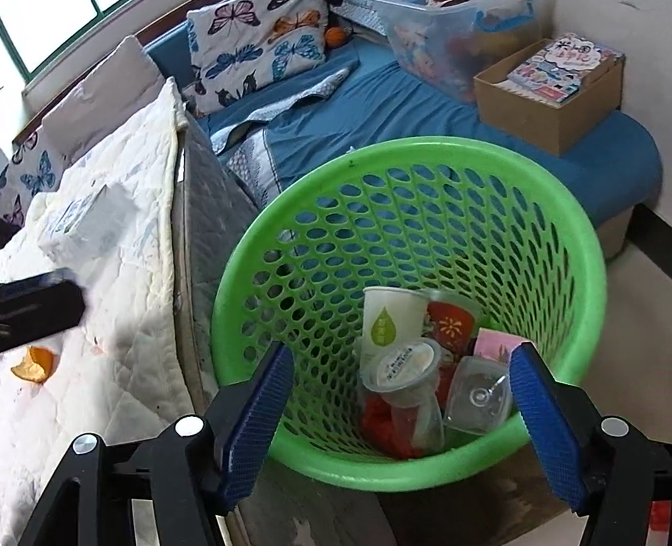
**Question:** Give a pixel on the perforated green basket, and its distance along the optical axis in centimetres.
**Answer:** (x=578, y=245), 20 centimetres

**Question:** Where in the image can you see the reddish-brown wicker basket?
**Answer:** Reddish-brown wicker basket not found.

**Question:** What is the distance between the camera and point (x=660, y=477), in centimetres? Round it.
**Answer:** ~5 centimetres.

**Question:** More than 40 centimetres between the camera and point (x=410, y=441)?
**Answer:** No.

